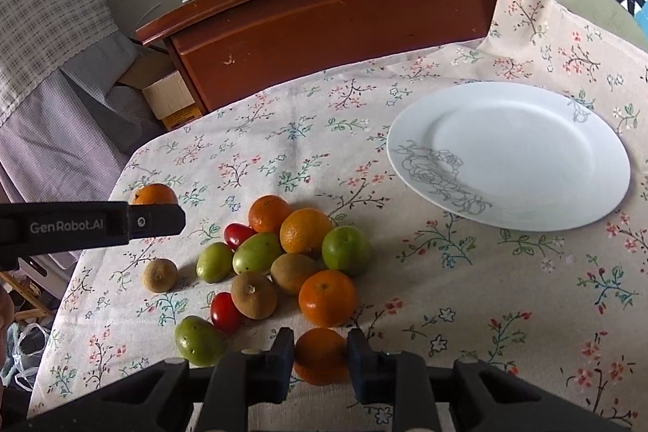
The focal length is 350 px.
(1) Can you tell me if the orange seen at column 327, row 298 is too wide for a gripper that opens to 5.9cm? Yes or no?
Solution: no
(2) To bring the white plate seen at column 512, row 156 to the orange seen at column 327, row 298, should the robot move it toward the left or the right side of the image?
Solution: left
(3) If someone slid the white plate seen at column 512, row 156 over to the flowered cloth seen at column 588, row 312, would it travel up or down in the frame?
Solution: down
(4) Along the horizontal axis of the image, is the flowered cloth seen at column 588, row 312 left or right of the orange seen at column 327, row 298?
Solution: right
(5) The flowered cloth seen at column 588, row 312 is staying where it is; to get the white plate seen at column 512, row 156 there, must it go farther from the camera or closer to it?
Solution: closer
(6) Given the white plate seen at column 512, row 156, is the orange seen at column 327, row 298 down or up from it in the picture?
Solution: down
